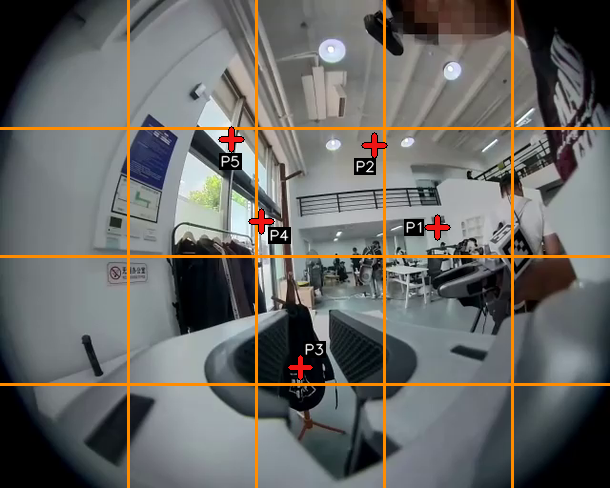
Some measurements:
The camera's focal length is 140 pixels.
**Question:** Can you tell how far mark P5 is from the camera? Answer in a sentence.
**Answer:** The distance between the lens and mark P5 is 1.88m.

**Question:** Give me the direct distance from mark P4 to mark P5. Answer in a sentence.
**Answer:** The actual distance between mark P4 and mark P5 is close to 1.68m.

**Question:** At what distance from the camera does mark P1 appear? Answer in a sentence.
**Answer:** The z-distance from the camera to mark P1 is 4.74m.

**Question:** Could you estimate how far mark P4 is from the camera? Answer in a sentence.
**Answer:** The z-distance from the camera to mark P4 is 3.01m.

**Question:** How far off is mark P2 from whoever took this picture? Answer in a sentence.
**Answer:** Relative to the camera, mark P2 sits at a depth of 5.14m.

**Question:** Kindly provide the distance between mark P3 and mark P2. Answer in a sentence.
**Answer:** Taking depth into account, mark P3 and mark P2 are 7.19m apart.

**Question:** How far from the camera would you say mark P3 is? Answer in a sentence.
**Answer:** Along the camera's viewing axis, mark P3 is 0.45m out.

